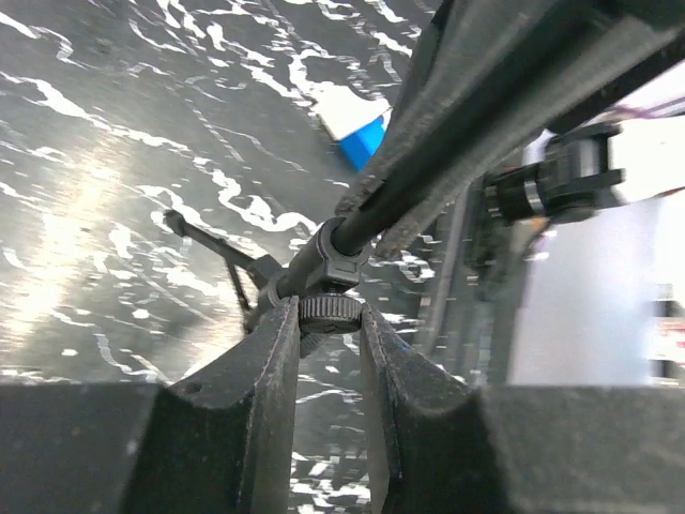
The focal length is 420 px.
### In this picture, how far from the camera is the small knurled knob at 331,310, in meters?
0.135 m

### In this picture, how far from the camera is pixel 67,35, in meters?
0.291 m

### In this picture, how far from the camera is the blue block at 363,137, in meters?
0.383 m

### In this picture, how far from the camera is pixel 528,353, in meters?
0.526 m

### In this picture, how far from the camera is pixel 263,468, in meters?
0.071 m

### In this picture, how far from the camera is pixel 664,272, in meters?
0.772 m

